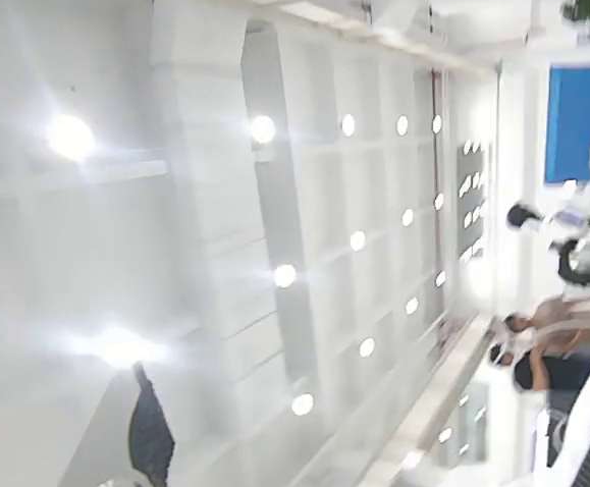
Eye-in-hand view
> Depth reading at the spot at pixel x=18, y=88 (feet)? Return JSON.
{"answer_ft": 13.8}
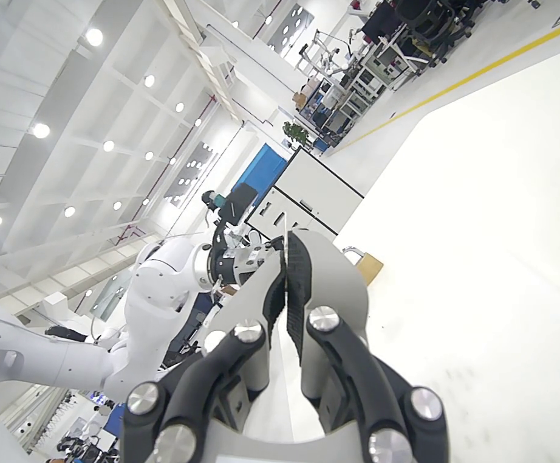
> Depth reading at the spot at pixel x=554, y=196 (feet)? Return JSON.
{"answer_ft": 0.8}
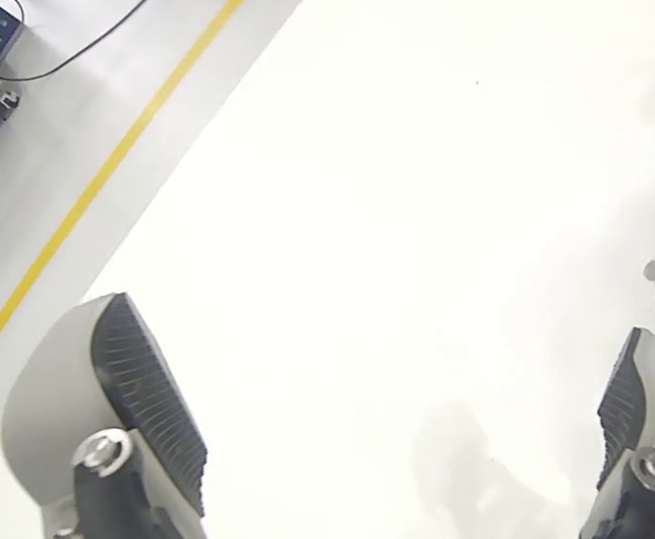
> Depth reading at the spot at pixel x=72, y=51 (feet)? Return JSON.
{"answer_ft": 8.6}
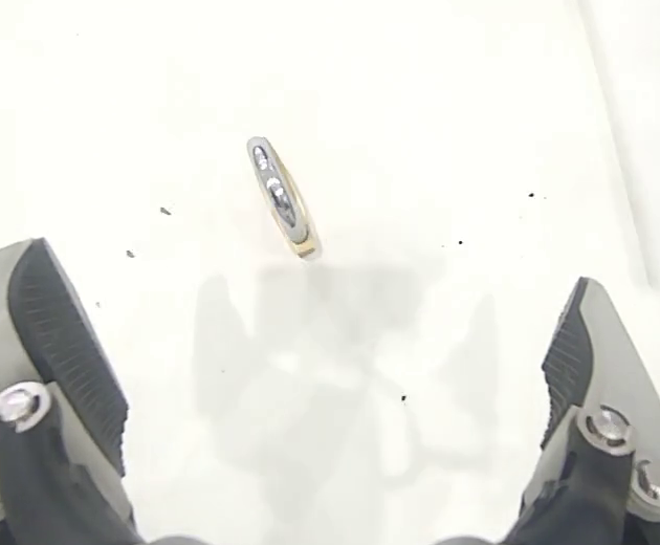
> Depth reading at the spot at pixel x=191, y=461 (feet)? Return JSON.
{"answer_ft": 0.7}
